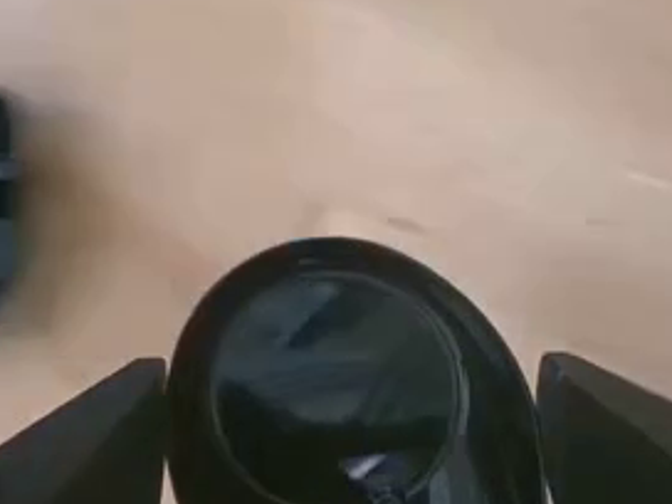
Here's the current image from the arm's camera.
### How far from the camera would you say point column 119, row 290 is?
240 millimeters

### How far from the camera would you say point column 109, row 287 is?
242 millimeters

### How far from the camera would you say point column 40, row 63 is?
253 millimeters

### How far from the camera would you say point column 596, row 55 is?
183 millimeters

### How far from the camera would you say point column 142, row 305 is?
236 millimeters

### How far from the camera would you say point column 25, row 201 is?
256 millimeters

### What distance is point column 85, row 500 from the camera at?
70 millimeters

